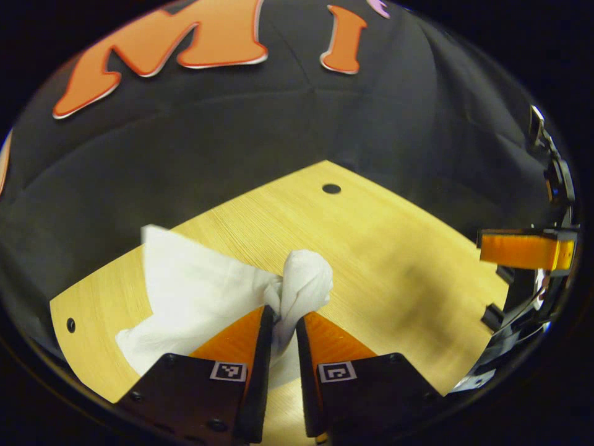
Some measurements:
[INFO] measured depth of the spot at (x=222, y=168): 38.3 cm.
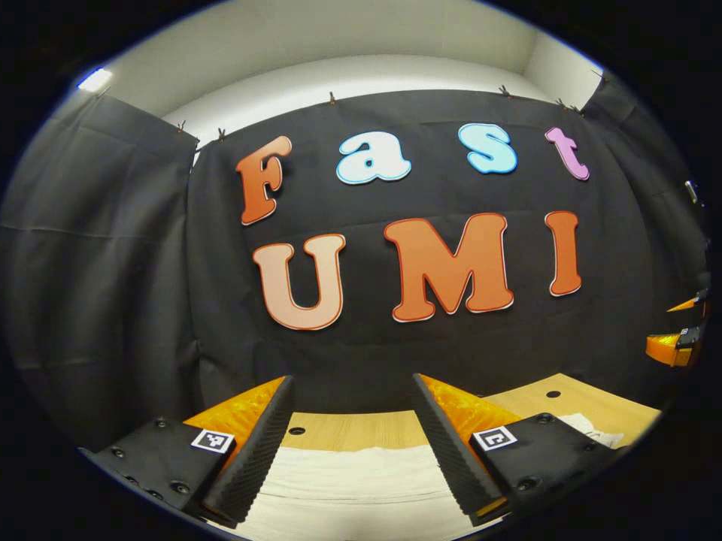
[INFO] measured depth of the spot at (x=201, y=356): 65.8 cm.
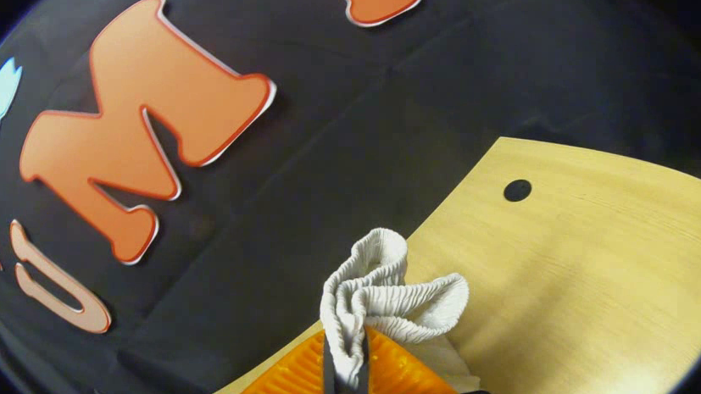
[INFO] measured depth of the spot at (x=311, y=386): 7.5 cm.
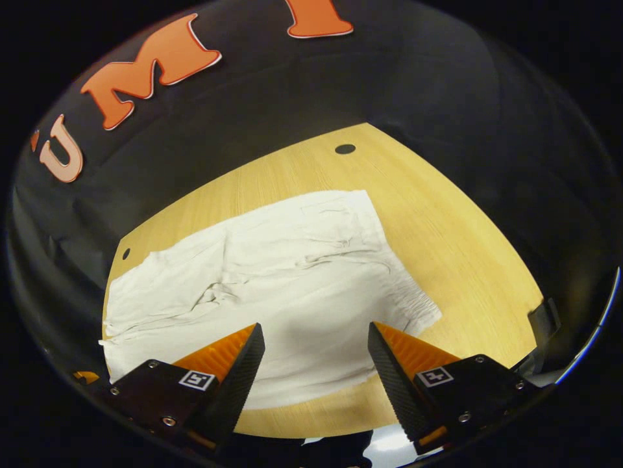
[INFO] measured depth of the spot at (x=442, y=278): 24.0 cm.
